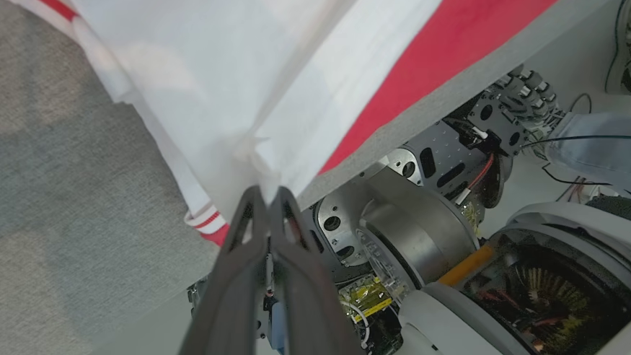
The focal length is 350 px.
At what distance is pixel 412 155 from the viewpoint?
0.534 m

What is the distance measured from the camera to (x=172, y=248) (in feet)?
0.655

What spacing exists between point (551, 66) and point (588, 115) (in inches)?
4.64

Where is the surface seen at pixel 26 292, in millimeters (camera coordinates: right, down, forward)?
(-144, 58, 160)

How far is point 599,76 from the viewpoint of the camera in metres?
0.830

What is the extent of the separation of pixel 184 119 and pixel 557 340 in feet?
1.080

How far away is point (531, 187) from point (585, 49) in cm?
30.4

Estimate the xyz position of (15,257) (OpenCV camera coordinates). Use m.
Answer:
(-0.140, 0.038, 0.149)

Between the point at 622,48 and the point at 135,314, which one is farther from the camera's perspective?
the point at 622,48

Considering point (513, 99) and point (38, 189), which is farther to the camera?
point (513, 99)

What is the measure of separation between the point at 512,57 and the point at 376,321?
1.559 feet

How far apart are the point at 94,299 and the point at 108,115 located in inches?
4.34

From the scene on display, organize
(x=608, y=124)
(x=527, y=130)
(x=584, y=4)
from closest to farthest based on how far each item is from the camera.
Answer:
(x=584, y=4) → (x=527, y=130) → (x=608, y=124)

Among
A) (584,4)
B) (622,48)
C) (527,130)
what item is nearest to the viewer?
(584,4)

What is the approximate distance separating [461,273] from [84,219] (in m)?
0.346

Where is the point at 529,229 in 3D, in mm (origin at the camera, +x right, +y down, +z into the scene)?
(196, 48, 345)

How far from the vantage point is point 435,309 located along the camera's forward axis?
30.3 centimetres

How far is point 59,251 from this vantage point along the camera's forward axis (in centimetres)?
16.0

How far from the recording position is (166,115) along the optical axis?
115 millimetres

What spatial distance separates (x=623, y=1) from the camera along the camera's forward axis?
744 mm

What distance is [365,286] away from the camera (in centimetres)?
58.4

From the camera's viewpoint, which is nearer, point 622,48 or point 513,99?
point 513,99

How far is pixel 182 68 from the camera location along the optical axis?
116 millimetres
